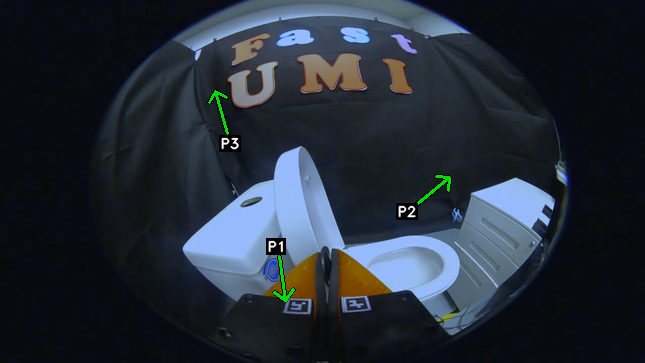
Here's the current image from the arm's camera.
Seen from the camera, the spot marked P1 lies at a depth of 6.4 cm.
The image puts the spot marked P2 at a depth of 95.8 cm.
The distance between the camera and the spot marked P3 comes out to 72.3 cm.
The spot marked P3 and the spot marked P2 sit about 178.3 cm from each other.
